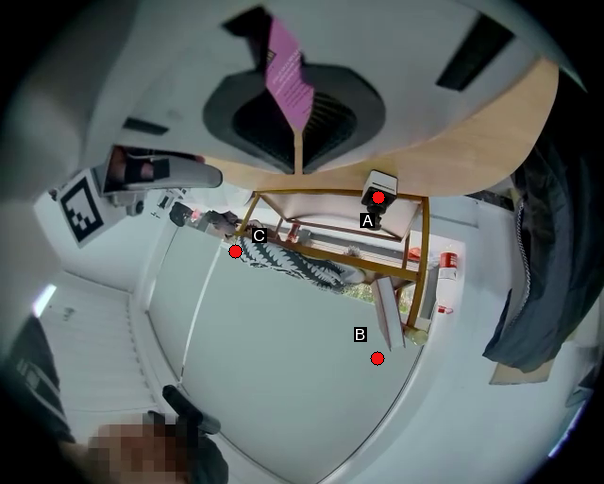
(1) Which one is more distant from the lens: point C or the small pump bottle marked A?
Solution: point C
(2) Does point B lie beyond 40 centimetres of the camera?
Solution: yes
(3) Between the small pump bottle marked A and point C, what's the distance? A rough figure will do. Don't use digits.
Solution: one hundred twenty-four centimetres
